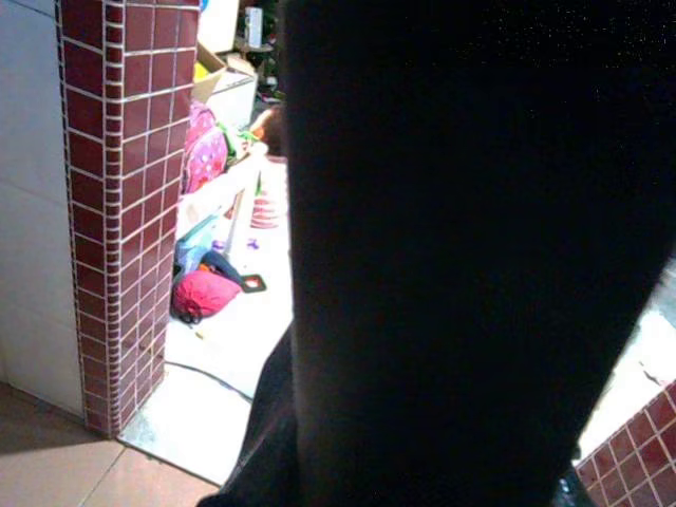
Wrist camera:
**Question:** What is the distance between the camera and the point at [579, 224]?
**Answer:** 52 millimetres.

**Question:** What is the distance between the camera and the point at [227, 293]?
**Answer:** 1196 millimetres.

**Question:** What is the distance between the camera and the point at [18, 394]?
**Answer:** 858 millimetres.

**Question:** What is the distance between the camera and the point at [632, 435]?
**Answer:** 754 millimetres.

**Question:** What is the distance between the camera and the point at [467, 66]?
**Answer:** 49 millimetres.

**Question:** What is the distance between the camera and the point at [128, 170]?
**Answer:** 552 millimetres.

